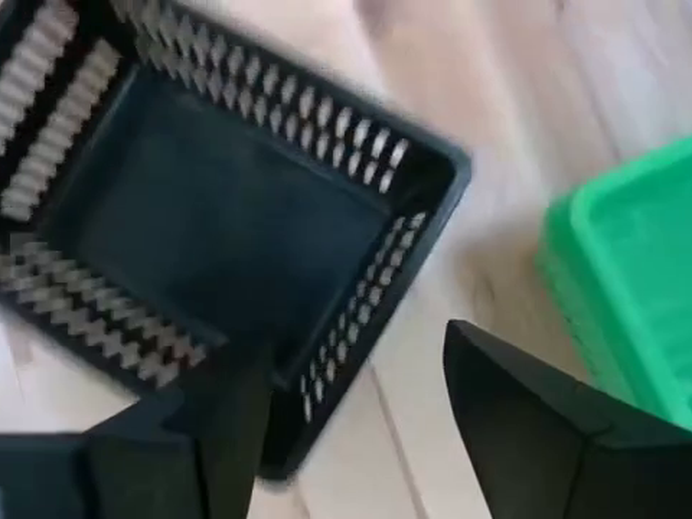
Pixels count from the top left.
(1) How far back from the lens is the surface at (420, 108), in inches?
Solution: About 8 in
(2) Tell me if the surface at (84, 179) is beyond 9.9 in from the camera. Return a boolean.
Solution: False
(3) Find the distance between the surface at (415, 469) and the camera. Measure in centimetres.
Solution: About 18 cm
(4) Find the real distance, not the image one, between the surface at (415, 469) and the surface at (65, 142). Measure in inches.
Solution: About 8 in
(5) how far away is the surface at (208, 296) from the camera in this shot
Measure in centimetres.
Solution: About 19 cm
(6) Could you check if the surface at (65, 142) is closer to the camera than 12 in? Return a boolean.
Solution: True
